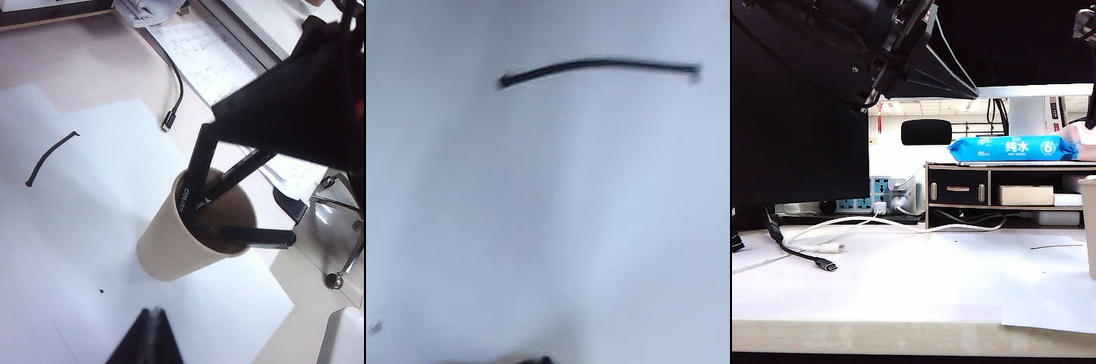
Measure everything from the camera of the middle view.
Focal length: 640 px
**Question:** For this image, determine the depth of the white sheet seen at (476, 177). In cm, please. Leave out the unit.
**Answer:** 25.7

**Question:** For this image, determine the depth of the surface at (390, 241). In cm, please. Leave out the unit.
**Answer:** 25.9

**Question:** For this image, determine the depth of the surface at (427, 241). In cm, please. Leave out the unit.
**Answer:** 25.7

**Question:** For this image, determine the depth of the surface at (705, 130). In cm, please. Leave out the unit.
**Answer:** 24.7

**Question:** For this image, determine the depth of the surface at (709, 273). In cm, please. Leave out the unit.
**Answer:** 24.2

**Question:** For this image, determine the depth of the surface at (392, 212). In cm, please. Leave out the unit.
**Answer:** 26.0

